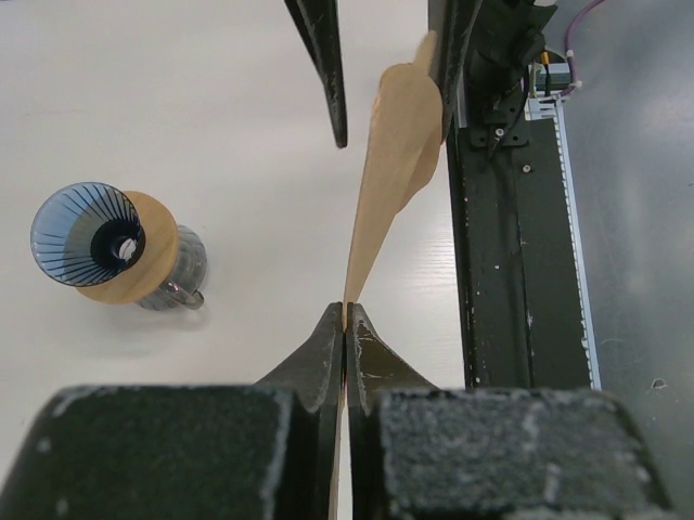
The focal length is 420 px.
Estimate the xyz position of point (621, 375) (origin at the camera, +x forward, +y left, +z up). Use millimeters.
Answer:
(444, -287, -119)

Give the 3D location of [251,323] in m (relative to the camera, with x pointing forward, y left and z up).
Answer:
(0.506, 0.119, -0.072)

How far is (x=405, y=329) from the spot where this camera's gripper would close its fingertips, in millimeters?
346

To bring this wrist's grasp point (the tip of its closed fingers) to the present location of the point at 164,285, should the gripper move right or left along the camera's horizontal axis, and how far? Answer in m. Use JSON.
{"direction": "left", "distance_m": 0.192}

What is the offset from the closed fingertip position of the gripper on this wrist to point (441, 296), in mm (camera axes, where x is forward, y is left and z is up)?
(341, -107, -20)

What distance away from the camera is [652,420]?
430 millimetres

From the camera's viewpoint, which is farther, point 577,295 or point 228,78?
point 228,78

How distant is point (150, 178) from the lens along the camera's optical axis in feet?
1.874

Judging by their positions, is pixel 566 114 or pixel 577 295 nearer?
pixel 577 295

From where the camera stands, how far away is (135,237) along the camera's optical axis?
0.448 metres

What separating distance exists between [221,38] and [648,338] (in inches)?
26.70

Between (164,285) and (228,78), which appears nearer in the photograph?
(164,285)

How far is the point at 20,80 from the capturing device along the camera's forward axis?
0.642 m

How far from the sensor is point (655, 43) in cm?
53.7

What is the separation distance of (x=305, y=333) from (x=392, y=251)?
141mm

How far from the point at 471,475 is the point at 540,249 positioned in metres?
0.503

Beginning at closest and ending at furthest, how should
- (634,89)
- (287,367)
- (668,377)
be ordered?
(287,367)
(668,377)
(634,89)

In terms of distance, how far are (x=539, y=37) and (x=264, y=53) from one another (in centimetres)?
37.0

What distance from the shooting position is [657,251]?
47.2cm

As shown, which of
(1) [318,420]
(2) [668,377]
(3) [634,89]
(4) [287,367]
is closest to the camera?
(1) [318,420]

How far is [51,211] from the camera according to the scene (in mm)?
381

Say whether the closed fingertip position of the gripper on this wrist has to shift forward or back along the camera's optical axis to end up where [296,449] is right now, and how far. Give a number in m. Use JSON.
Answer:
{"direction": "back", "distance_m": 0.106}

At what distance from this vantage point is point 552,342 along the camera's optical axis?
1.505ft

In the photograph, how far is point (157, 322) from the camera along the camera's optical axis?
0.519 metres

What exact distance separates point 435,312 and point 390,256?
0.084 meters

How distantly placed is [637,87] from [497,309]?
1.108ft

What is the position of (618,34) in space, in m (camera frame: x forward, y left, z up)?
(0.546, -0.349, 0.299)
